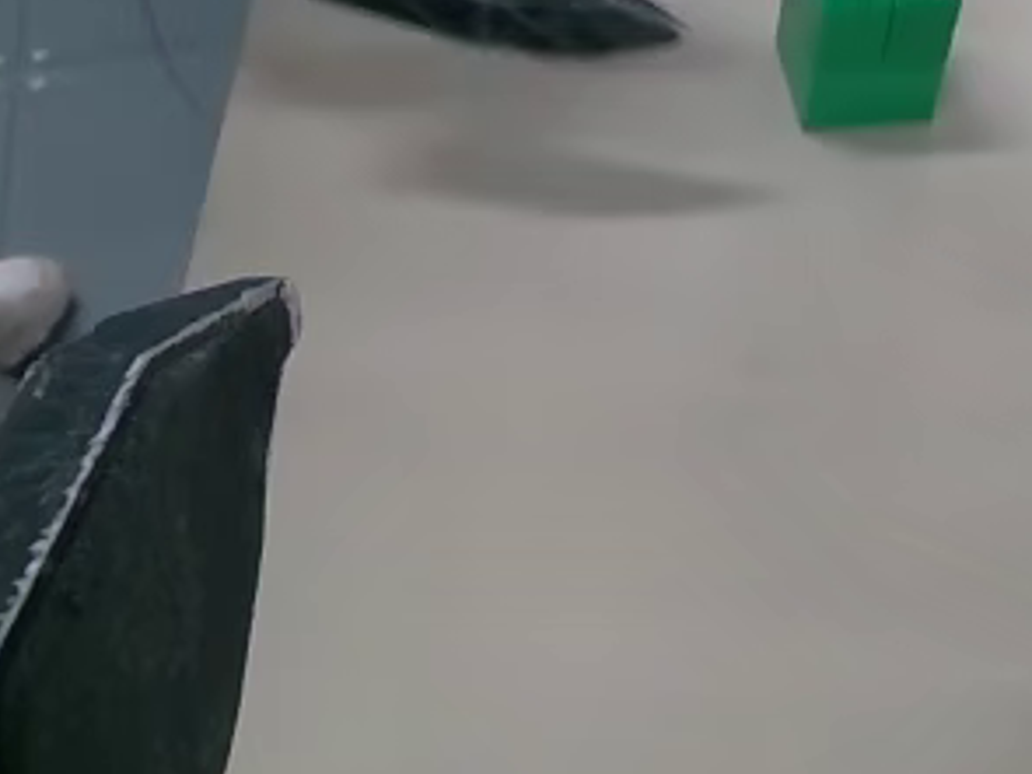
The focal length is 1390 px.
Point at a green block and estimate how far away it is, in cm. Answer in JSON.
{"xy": [869, 8], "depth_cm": 28.5}
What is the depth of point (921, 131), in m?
0.311
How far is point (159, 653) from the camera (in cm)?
7.1
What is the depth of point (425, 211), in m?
0.292
